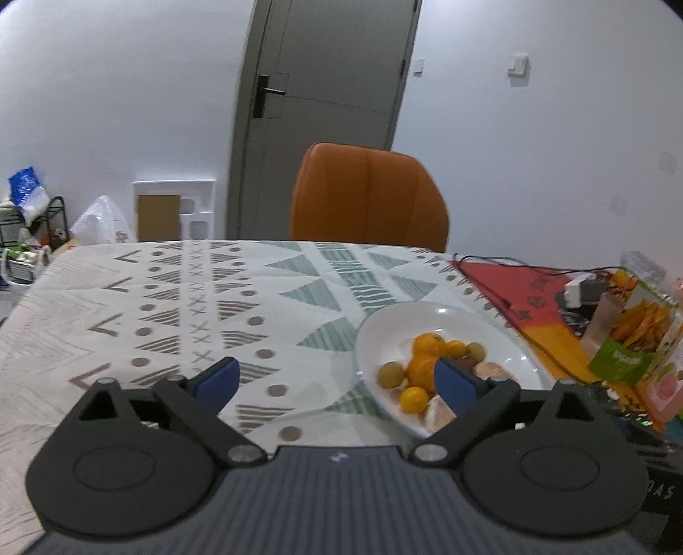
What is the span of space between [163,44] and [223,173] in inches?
31.63

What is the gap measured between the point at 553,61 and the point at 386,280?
0.98m

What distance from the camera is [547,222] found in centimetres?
82.5

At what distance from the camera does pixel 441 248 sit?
2.877ft

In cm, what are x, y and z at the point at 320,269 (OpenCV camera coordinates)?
(-2.6, -2.3, 46.8)

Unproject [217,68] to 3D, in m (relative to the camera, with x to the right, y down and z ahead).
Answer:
(-0.595, -1.063, 1.206)

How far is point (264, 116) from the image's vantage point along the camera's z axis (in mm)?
1421

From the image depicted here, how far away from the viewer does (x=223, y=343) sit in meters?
0.30

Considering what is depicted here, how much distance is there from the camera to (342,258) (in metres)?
0.52

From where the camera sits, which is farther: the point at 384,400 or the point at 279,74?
the point at 279,74

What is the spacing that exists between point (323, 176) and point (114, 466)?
742mm

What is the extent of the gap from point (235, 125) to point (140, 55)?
2.229ft

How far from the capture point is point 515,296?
541 millimetres

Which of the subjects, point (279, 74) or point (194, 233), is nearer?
point (279, 74)

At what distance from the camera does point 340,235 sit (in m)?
0.79

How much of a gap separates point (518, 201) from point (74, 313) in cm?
117.9

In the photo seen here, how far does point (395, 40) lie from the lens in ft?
4.48

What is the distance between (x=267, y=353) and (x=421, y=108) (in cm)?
155.6

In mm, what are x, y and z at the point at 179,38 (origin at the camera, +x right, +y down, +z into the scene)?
(-776, -1204, 1046)

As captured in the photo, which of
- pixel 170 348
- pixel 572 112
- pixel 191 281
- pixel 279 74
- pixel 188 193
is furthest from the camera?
pixel 188 193

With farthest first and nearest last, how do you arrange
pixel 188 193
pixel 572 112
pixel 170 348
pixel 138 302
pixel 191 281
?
pixel 188 193
pixel 572 112
pixel 191 281
pixel 138 302
pixel 170 348

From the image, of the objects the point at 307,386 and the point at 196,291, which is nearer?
the point at 307,386

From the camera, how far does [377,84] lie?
148.9 cm
